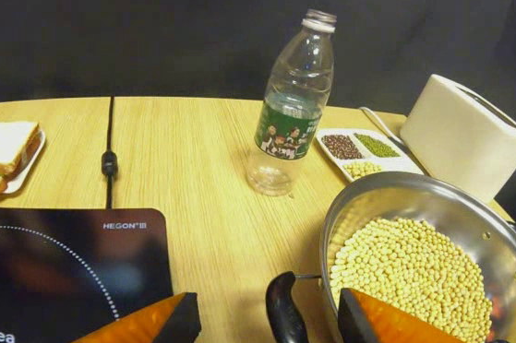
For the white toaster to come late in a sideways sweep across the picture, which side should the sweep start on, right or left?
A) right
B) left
B
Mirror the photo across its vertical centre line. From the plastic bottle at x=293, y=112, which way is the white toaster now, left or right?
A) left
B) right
A
